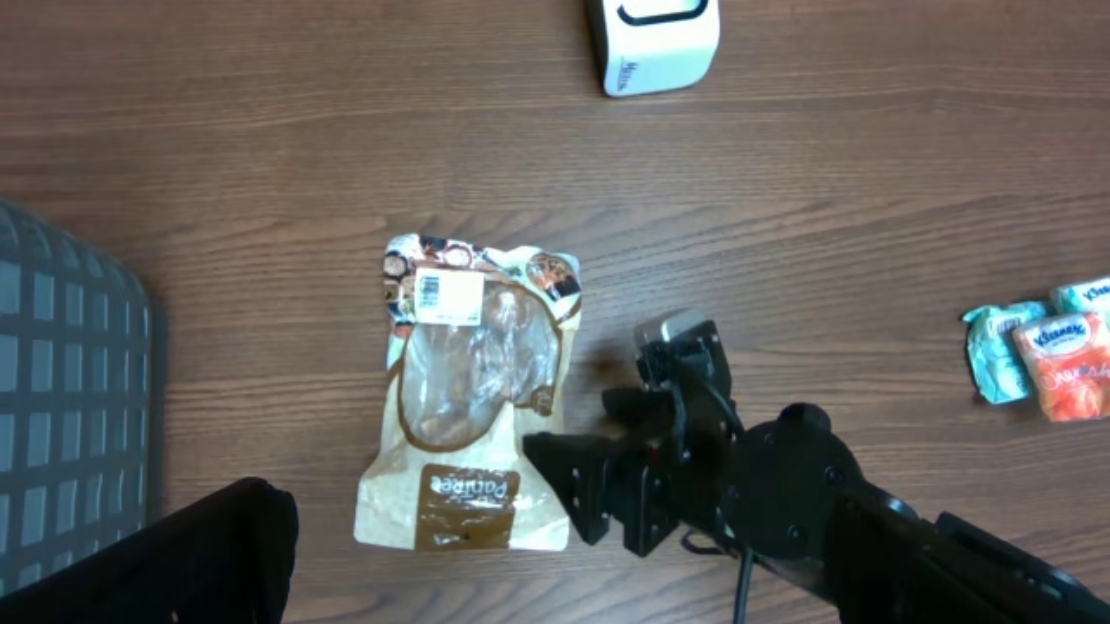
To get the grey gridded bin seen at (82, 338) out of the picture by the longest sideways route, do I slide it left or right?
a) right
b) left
a
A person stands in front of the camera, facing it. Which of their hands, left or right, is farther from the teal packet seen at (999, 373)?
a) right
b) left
a
